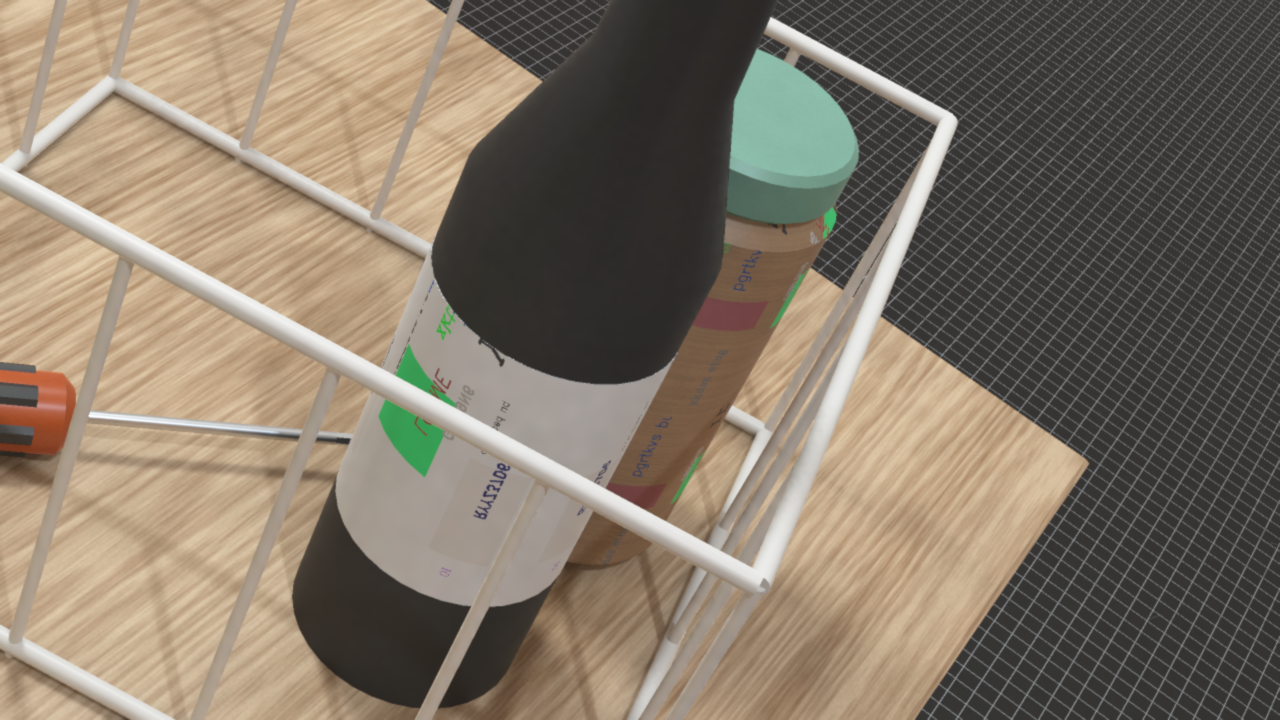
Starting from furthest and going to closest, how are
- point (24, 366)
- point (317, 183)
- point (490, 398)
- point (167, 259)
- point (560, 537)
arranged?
point (317, 183), point (24, 366), point (560, 537), point (490, 398), point (167, 259)

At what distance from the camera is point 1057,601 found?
173.8 centimetres

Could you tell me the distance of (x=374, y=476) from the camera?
47.5 cm

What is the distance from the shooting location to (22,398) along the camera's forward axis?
0.504m

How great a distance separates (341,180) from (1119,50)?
2078 millimetres

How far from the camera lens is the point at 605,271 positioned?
0.422m

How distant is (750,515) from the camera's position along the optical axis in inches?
20.43

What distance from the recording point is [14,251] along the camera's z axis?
57.2 centimetres

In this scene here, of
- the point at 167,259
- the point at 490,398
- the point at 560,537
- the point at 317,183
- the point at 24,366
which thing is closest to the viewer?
the point at 167,259

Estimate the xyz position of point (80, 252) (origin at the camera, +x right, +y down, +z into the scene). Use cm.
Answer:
(-15.8, -3.0, 58.2)

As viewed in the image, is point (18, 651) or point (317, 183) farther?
point (317, 183)

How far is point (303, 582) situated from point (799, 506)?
0.501 ft

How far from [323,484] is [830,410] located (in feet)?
0.554

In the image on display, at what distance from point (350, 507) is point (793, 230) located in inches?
4.90

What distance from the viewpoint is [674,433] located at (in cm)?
53.0

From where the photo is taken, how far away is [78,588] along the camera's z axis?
1.628 feet

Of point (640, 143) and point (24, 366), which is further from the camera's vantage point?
point (24, 366)

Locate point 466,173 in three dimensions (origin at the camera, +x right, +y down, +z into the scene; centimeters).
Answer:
(-3.7, -4.0, 43.7)

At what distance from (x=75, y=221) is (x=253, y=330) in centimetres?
19.0

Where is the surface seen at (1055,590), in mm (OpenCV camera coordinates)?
(353, 196, 1747)

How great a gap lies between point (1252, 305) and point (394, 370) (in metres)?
1.914

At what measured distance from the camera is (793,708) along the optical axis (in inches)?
21.95

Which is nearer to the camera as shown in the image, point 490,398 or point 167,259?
point 167,259
